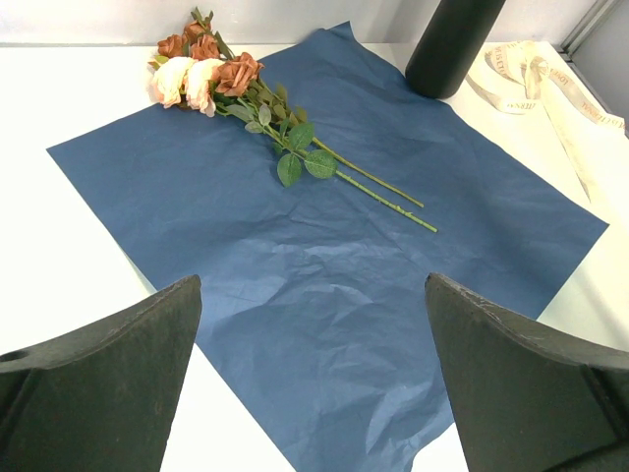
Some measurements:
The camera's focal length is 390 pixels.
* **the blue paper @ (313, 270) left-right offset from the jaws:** Left by 3 millimetres.
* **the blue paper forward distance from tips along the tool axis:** 178 millimetres.
